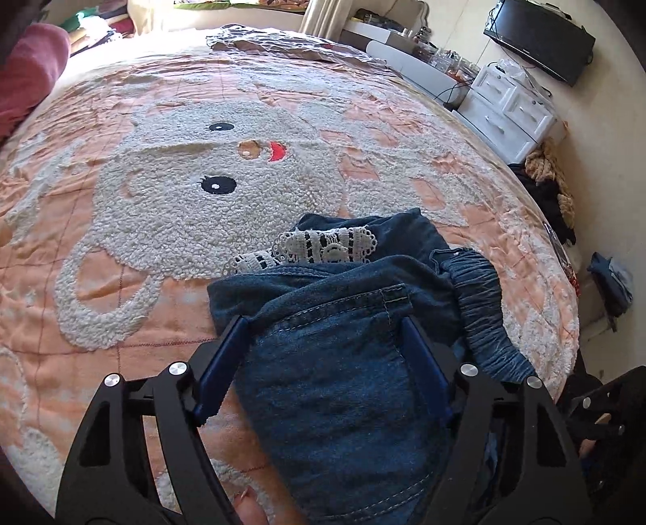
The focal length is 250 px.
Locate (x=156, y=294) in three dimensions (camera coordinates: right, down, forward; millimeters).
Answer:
(-103, 23, 129)

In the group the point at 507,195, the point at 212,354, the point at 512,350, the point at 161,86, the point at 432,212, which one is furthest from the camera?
the point at 507,195

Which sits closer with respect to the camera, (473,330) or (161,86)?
(473,330)

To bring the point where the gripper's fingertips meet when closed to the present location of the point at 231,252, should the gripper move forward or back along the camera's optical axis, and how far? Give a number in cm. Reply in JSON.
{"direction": "forward", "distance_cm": 3.1}

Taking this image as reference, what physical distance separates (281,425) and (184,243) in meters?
0.133

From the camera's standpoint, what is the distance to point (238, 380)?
0.096 metres

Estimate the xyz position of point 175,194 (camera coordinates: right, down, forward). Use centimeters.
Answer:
(-12.1, -5.2, 17.6)

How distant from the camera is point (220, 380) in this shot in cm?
7.5

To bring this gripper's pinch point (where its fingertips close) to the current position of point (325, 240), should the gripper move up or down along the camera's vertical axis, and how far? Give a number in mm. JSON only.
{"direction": "up", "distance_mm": 45}

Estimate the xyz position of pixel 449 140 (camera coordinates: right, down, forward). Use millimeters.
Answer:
(275, -252, 443)

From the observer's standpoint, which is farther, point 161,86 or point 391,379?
point 161,86

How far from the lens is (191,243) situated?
0.157m

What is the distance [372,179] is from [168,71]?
1.665 feet

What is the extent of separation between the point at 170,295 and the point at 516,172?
1385 mm

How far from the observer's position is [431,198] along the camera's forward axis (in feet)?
0.914

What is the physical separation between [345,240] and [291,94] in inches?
13.44

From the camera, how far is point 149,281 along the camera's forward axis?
0.430 ft

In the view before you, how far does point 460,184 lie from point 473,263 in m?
0.254

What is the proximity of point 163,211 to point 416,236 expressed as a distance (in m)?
0.199

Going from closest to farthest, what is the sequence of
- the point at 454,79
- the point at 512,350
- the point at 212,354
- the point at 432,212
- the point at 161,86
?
1. the point at 212,354
2. the point at 512,350
3. the point at 432,212
4. the point at 161,86
5. the point at 454,79

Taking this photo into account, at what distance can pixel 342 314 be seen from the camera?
0.105 metres

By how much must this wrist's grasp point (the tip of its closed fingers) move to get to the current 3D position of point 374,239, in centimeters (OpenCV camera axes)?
(3.5, -4.7, 3.4)

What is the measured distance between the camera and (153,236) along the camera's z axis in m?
0.150

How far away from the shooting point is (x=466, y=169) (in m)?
0.370

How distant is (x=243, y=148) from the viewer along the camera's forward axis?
0.232m

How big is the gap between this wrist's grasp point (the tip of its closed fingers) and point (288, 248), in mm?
44

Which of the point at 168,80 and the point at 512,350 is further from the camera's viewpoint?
the point at 168,80
